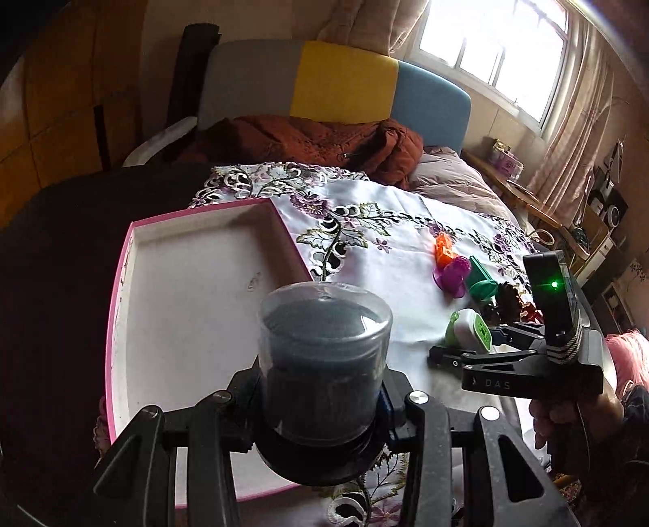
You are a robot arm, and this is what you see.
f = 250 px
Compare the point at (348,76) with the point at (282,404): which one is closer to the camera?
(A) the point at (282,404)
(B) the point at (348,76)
A
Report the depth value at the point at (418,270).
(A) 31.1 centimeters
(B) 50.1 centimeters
A
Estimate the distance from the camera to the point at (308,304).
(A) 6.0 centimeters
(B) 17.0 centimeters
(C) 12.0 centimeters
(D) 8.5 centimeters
D
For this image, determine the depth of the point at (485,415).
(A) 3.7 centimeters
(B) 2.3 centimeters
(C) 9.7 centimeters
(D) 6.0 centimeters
D
